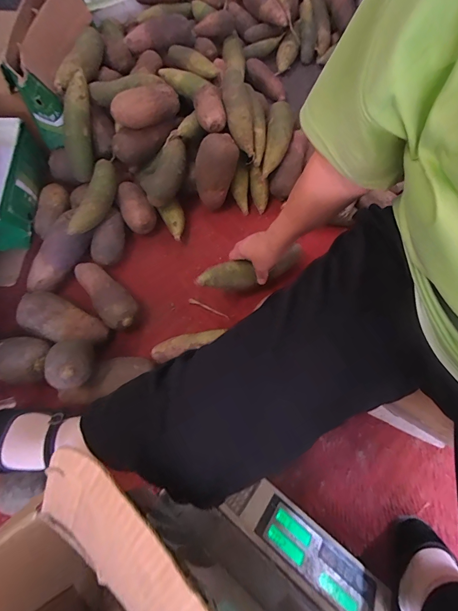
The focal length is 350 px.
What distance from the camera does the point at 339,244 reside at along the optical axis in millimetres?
366

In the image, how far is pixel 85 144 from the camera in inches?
29.73

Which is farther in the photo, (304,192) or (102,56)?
(102,56)

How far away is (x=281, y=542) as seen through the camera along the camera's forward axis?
20.04 inches

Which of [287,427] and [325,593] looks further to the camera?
[325,593]

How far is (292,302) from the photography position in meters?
0.302

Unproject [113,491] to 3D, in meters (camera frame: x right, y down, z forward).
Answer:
(-0.061, 0.098, 0.195)

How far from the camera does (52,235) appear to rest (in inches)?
28.41

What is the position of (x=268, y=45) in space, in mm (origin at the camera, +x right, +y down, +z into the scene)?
(122, -807, 1017)

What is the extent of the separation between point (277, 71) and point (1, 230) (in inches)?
35.08

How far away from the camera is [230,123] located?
28.00 inches

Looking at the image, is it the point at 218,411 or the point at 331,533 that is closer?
the point at 218,411

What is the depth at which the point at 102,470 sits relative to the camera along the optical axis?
199 millimetres

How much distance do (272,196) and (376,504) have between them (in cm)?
63.4

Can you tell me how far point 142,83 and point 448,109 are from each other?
749 mm

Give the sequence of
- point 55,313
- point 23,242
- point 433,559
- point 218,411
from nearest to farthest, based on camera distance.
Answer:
1. point 218,411
2. point 433,559
3. point 55,313
4. point 23,242

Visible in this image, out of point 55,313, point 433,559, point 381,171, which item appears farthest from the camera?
point 55,313

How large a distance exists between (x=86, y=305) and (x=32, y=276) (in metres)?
0.118

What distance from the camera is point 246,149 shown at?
72.2 centimetres

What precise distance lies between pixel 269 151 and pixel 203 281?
0.348m

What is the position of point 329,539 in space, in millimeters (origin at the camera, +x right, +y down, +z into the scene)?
(151, 345, 534)

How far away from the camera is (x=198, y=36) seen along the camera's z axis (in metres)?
0.912

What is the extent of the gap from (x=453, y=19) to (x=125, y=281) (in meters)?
0.649
